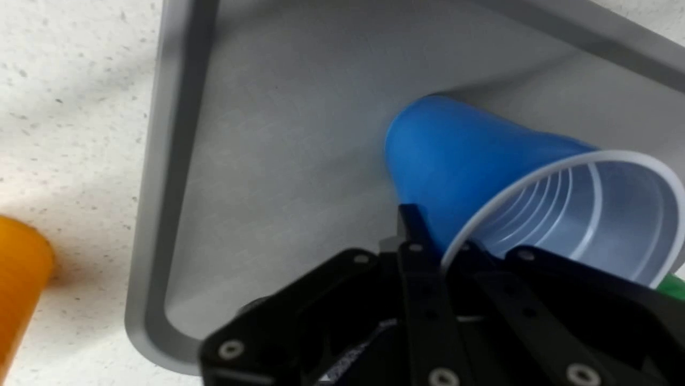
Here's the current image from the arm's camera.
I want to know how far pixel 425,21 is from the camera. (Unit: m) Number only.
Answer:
0.199
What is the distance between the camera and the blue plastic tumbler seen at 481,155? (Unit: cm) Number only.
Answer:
14.0
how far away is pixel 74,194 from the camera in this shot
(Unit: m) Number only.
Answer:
0.212
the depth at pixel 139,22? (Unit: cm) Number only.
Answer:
17.7
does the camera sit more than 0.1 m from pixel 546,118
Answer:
Yep.
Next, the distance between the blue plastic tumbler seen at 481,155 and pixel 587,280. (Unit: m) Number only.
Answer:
0.053
